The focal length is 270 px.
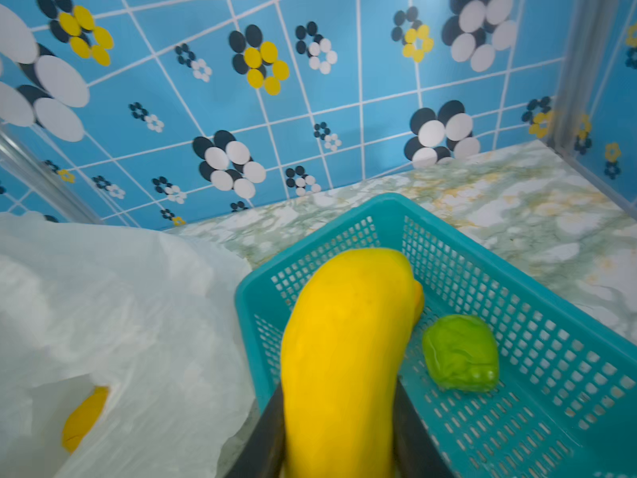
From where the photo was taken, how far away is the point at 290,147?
2.017 ft

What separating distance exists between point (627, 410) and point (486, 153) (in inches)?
18.58

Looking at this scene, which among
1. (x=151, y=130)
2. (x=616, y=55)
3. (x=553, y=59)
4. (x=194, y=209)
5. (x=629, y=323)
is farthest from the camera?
(x=194, y=209)

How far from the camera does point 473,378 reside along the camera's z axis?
0.244m

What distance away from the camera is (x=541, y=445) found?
0.768ft

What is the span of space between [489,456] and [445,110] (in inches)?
20.87

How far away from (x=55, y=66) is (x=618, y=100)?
101.9 centimetres

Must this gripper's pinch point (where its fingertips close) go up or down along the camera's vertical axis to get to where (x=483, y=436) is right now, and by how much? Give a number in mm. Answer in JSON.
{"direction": "down", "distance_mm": 131}

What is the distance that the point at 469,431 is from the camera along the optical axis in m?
0.259

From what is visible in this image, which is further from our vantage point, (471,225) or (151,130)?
(151,130)

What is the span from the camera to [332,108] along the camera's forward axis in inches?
21.66

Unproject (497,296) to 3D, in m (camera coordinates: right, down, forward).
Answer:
(0.183, 0.054, 0.263)

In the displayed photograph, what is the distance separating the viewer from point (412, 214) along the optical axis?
0.346m

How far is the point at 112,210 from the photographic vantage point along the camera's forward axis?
0.782m

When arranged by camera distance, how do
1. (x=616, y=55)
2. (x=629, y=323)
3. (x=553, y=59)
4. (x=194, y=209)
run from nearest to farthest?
1. (x=629, y=323)
2. (x=616, y=55)
3. (x=553, y=59)
4. (x=194, y=209)

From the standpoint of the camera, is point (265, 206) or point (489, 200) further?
point (265, 206)

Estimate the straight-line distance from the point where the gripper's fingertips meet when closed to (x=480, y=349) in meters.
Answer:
0.217

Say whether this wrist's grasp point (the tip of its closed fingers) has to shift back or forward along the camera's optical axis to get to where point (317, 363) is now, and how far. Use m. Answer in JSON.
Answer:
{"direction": "back", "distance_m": 0.026}

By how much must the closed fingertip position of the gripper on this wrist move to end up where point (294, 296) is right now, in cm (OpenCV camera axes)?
(-3.7, 2.8, 28.6)

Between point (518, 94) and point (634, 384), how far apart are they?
19.93 inches

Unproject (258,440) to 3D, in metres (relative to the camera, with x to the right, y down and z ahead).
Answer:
(-0.013, 0.043, 0.062)

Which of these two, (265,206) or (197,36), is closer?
(197,36)

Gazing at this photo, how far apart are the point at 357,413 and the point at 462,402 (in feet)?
0.926

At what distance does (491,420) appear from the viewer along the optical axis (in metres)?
0.259

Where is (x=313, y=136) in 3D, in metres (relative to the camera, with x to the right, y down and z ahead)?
(-0.008, -0.216, 0.592)

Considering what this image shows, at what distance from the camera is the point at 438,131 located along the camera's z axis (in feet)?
1.820

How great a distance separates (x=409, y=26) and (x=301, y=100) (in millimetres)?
230
